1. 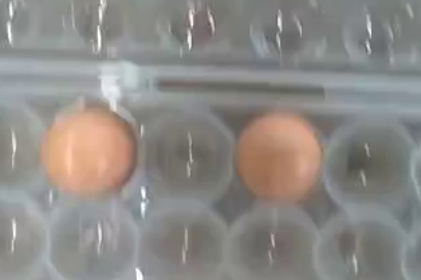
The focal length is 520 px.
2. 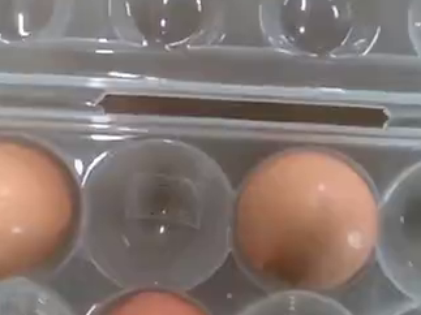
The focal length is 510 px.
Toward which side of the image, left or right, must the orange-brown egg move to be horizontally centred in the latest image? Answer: left
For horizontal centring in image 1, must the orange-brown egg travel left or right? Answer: right
